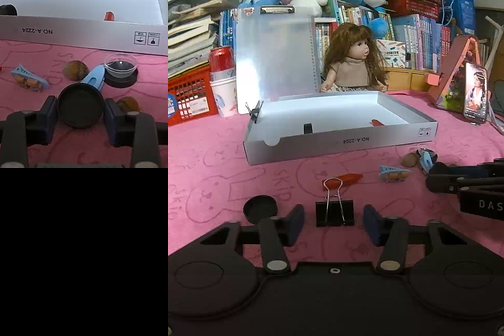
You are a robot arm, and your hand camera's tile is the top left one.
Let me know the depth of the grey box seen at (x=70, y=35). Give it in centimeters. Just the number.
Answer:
24.5
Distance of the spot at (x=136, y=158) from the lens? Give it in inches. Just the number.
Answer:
2.6
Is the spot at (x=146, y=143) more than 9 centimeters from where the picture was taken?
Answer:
No
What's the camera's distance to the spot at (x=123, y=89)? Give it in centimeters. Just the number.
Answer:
20.1
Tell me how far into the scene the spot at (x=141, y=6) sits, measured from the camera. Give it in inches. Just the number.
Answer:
13.6
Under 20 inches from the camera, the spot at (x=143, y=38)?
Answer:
Yes
